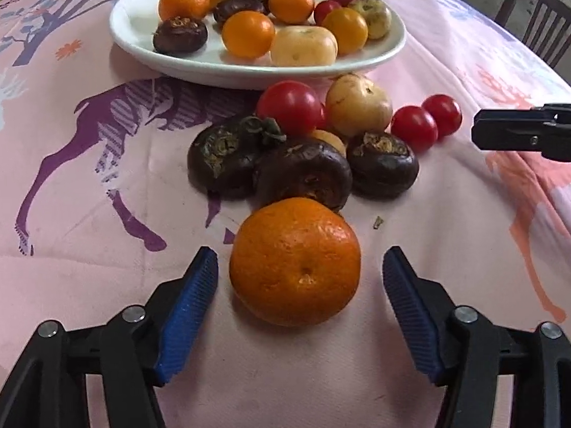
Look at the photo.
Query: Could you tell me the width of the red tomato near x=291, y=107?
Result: 3.1 cm.
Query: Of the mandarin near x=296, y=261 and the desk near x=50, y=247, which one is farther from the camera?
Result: The desk.
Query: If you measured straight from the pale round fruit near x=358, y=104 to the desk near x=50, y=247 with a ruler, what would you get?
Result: 18.2 cm.
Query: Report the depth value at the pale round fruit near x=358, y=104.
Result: 17.0 cm.
